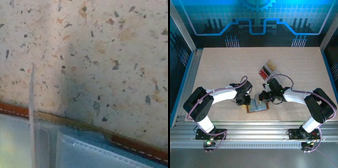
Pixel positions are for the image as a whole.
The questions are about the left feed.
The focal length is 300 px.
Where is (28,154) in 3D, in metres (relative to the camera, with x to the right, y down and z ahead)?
(-0.026, 0.033, 0.135)

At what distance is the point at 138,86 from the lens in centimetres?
11.0

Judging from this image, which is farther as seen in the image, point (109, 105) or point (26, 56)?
point (26, 56)

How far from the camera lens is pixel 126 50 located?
0.11 m

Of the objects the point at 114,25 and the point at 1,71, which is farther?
the point at 1,71

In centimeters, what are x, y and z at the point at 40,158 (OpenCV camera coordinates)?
(-1.9, 3.3, 12.7)

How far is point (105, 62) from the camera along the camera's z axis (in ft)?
0.38

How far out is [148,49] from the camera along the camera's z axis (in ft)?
0.35

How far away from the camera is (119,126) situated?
0.377 feet

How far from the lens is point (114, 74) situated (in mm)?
114

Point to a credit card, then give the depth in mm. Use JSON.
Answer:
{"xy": [32, 139], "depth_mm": 124}

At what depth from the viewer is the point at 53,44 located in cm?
12.9

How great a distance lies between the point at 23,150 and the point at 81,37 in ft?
0.19

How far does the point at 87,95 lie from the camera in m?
0.12

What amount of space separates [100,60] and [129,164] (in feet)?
0.13

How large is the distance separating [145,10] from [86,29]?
24mm

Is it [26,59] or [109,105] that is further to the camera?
[26,59]
